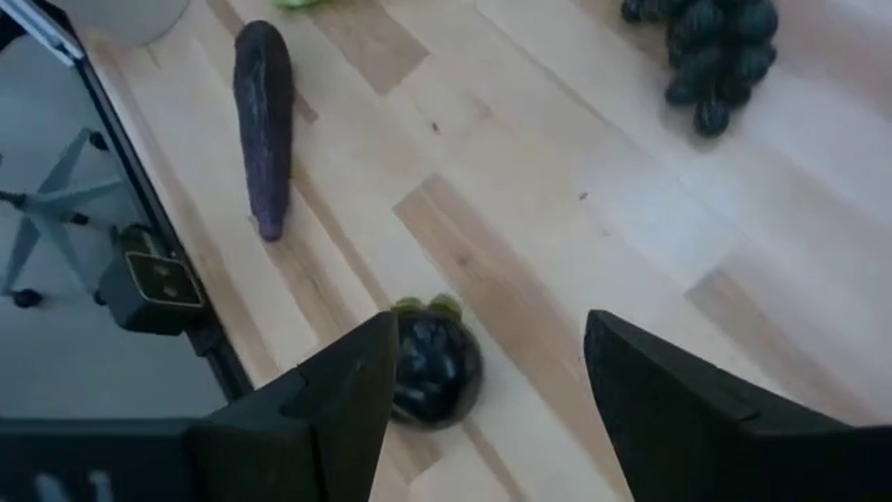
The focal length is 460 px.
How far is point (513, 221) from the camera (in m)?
0.268
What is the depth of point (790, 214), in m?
0.225
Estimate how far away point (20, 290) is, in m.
1.799
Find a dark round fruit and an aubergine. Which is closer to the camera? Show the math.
Dark round fruit: pixel (441, 360), depth ≈ 21.3 cm
Aubergine: pixel (261, 75), depth ≈ 31.5 cm
Comparison: 21.3 < 31.5
Closer to the camera: dark round fruit
